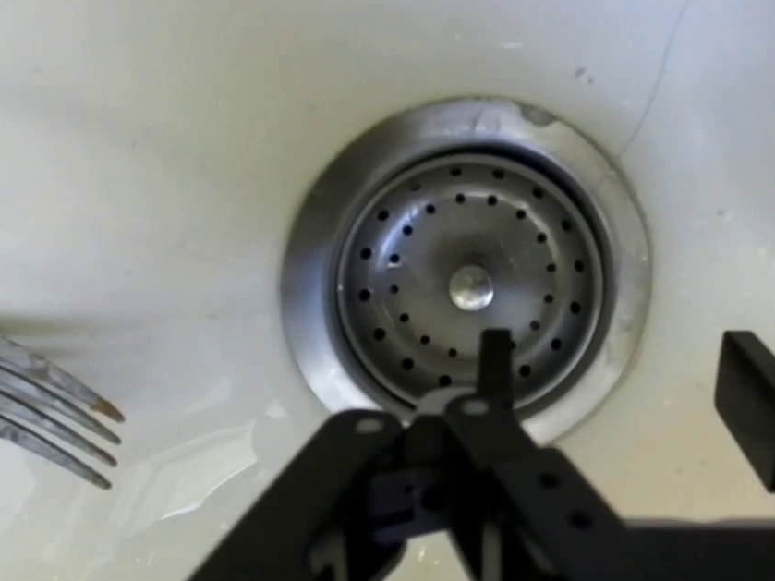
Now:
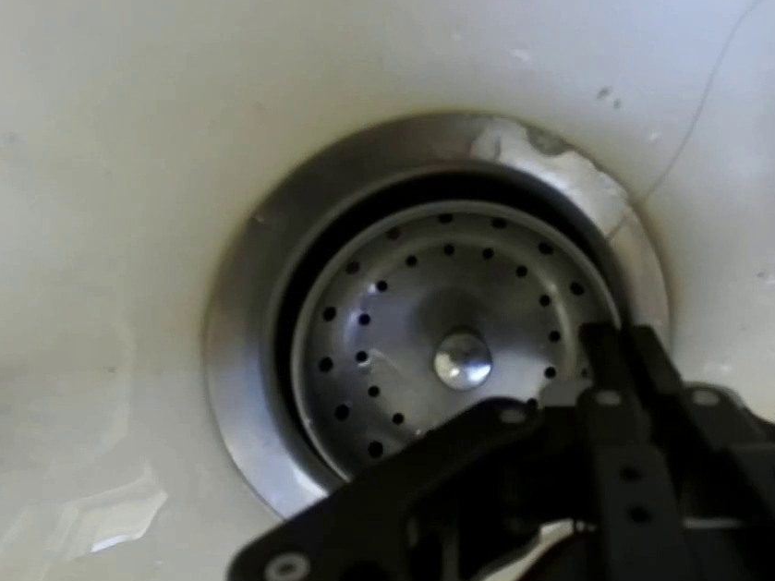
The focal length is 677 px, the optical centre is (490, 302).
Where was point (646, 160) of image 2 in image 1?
[618, 124]
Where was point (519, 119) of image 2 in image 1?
[513, 99]
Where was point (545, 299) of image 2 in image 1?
[541, 237]
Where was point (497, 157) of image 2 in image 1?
[497, 131]
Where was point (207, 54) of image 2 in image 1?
[270, 67]
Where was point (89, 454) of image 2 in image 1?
[200, 383]
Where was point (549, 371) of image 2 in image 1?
[547, 297]
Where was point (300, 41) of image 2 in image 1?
[339, 51]
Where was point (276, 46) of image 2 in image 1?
[321, 57]
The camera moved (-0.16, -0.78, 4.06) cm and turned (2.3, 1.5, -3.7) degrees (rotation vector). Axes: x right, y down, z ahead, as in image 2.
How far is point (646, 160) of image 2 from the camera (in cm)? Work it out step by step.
Match in image 1: (618, 124)
Lens distortion: small
Corrected for the turn = (618, 124) rotated by (-2.3, -1.5, 3.7) degrees = (609, 161)
Parallax in x = 609 - 646 = -37 px
Pixels from centre = 609 - 490 = 119 px
Depth = (focal length * move right - pixels from centre * move ahead) / parallax = (677 * (-0.16) - 119 * 4.06) / (-37) = (-108.32 - 483.14) / (-37) = -591.46 / (-37) = 16.0 cm
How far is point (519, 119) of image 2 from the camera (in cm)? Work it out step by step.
Match in image 1: (513, 99)
Lens distortion: small
Corrected for the turn = (513, 99) rotated by (-2.3, -1.5, 3.7) degrees = (507, 130)
Parallax in x = 507 - 519 = -12 px
Pixels from centre = 507 - 490 = 17 px
Depth = (focal length * move right - pixels from centre * move ahead) / parallax = (677 * (-0.16) - 17 * 4.06) / (-12) = (-108.32 - 69.02) / (-12) = -177.34 / (-12) = 14.8 cm
